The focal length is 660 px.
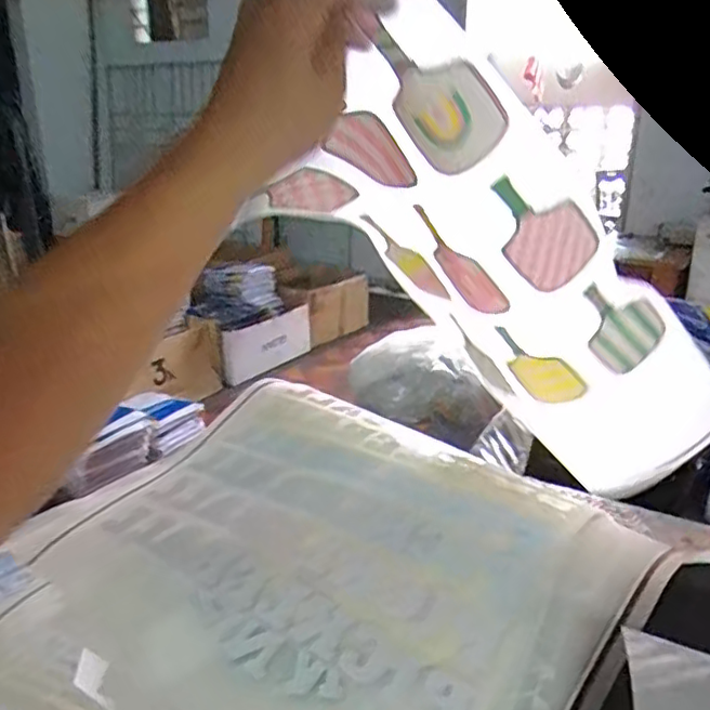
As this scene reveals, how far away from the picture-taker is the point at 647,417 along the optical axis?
0.652 m

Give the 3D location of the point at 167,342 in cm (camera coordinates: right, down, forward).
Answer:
(-73.3, -4.9, 259.2)

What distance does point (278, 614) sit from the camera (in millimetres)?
439

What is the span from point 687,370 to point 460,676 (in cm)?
39.9

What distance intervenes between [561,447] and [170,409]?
5.489ft

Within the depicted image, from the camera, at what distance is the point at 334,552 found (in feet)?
1.542

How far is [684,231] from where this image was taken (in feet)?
7.911

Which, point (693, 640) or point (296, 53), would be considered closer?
point (296, 53)

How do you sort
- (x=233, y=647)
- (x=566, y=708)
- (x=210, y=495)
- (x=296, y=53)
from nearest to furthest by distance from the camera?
1. (x=296, y=53)
2. (x=566, y=708)
3. (x=233, y=647)
4. (x=210, y=495)

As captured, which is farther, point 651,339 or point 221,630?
point 651,339

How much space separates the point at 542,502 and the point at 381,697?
7.20 inches

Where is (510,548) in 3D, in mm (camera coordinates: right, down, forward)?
(108, 134, 455)

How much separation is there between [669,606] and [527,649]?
0.306 ft

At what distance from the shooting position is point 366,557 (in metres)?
0.463

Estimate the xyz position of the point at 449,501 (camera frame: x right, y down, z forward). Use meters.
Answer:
(0.072, 0.111, 0.496)

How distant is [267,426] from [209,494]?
0.100 meters

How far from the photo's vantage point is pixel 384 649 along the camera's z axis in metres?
0.410

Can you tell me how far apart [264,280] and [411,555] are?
250.4 cm

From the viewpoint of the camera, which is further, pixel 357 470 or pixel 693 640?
pixel 357 470

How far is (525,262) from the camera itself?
477mm

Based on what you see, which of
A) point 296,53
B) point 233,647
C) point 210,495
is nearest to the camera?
point 296,53

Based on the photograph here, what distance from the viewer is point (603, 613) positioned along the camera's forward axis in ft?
1.355

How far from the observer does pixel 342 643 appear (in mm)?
418
